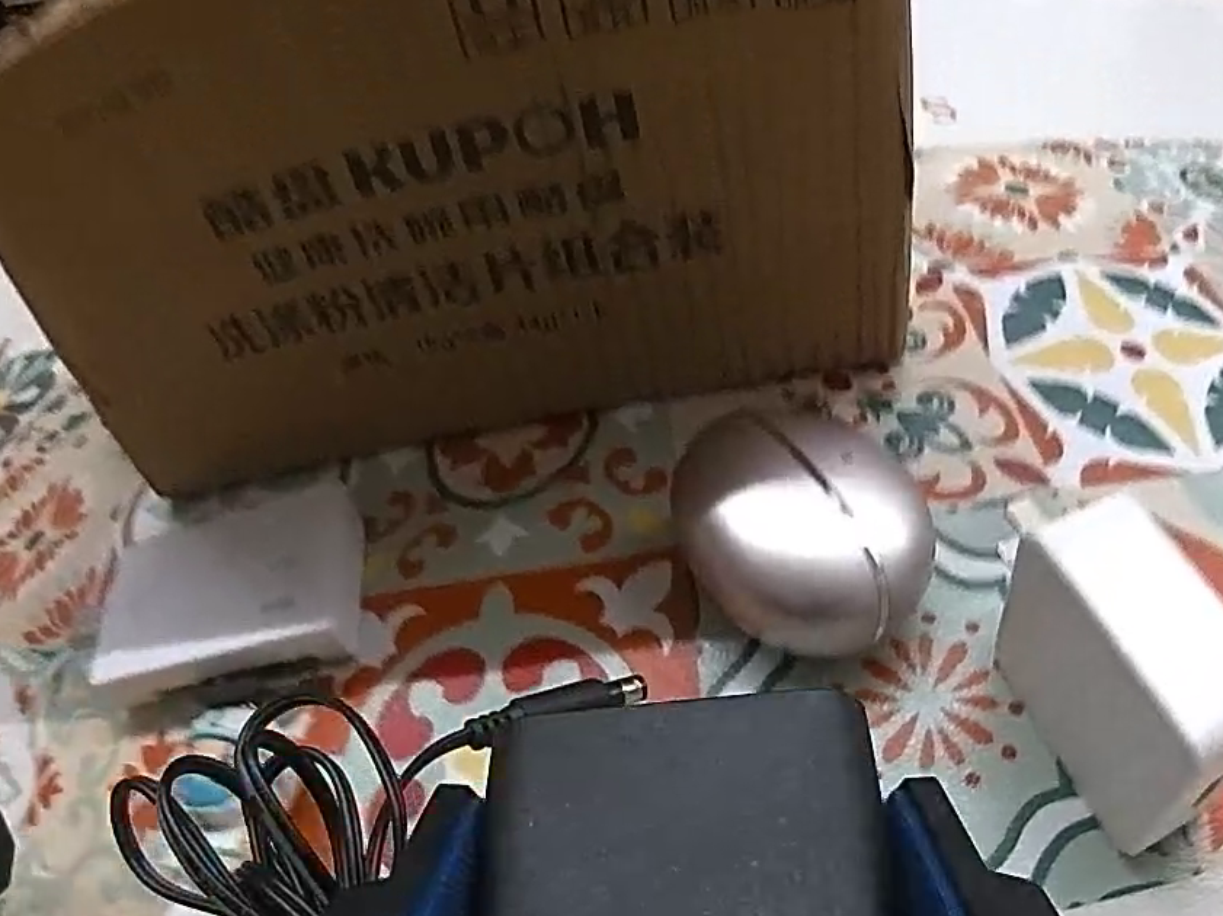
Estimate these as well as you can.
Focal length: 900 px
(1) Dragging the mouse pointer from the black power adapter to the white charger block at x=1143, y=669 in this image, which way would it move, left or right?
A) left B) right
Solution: B
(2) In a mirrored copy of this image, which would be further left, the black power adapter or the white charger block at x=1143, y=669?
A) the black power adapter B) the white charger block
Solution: B
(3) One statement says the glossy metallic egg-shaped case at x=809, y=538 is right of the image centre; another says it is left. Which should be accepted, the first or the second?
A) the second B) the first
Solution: B
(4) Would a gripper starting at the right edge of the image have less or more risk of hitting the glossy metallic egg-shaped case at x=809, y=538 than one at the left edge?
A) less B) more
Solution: B
